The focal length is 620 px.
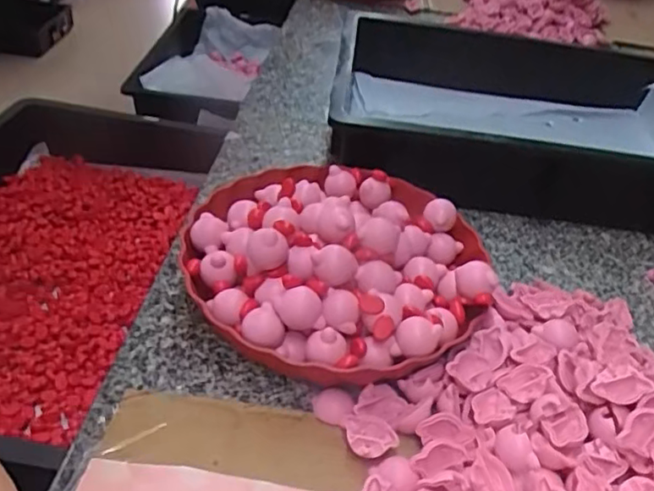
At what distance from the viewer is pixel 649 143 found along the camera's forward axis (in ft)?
2.444

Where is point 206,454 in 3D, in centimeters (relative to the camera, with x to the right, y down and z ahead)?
(-7.4, 12.8, 38.1)

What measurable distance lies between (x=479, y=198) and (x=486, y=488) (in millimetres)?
329

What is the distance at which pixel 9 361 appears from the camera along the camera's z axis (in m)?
0.708

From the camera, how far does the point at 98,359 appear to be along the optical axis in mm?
722

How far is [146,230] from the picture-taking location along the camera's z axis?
0.902m

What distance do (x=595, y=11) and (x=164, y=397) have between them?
3.197 ft

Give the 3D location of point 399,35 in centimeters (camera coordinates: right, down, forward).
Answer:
(9.3, -26.9, 78.4)

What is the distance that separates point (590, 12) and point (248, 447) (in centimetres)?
96.5

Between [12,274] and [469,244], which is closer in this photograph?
[469,244]

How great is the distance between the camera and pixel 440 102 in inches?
30.18

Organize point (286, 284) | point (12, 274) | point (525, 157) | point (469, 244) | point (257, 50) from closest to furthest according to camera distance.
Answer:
1. point (286, 284)
2. point (469, 244)
3. point (525, 157)
4. point (12, 274)
5. point (257, 50)

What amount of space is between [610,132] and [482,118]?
166mm

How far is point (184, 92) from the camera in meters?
1.088

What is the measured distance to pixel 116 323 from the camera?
76.2 centimetres

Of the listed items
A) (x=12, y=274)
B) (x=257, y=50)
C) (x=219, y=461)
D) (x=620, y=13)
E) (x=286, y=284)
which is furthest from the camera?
(x=257, y=50)

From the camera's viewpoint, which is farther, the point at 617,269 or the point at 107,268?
the point at 107,268

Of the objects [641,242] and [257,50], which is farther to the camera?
[257,50]

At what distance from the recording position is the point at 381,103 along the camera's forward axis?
2.445ft

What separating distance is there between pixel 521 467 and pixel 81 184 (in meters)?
0.774

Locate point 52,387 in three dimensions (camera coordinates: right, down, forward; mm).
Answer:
(-301, 156, 689)

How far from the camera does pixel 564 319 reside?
0.463m

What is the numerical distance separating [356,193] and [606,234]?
0.268 metres
